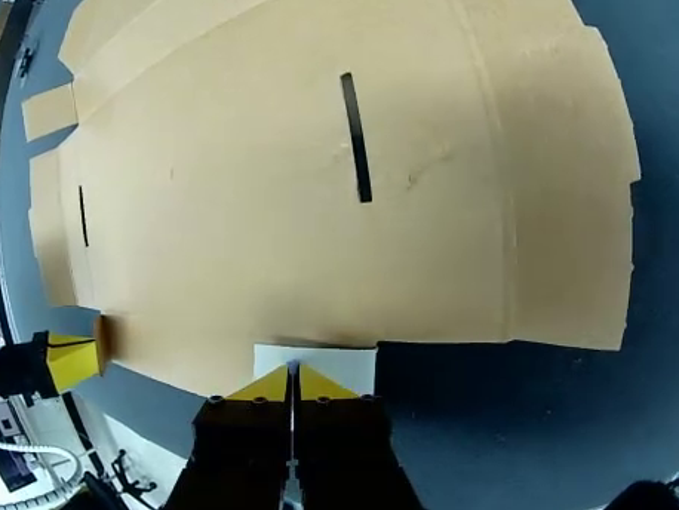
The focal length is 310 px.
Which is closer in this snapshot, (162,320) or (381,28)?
(381,28)

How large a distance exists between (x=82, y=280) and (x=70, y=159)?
10.0 centimetres

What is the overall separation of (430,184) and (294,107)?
55mm

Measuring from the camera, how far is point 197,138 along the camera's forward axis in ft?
0.395

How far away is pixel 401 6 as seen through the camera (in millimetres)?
84

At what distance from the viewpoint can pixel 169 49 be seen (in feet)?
0.399

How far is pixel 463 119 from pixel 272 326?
101mm

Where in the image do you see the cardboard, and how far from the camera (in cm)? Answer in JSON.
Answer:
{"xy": [309, 184], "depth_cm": 10.5}

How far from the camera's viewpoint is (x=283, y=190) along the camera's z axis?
0.357ft

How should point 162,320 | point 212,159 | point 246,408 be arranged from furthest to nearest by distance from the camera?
point 162,320, point 212,159, point 246,408

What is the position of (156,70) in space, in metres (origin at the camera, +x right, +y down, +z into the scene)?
(-0.095, -0.102, 0.126)

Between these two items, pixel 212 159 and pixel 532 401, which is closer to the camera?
pixel 532 401

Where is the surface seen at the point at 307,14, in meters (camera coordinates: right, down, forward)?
(-0.009, -0.095, 0.096)

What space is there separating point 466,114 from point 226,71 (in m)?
0.098

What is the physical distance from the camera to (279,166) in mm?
108

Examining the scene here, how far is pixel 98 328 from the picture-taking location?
0.158 m

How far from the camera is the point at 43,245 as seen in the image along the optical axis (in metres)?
0.181

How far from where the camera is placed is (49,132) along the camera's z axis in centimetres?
14.6
